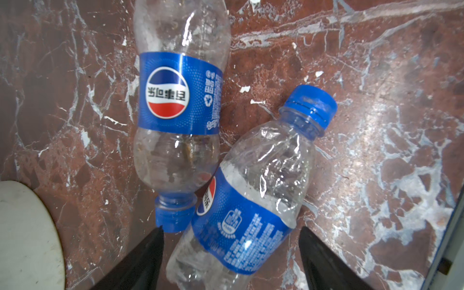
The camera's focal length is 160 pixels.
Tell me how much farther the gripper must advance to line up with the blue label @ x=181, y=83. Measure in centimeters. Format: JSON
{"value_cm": 3.6}
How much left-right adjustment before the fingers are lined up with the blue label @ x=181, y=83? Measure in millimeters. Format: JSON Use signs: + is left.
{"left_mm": 27}
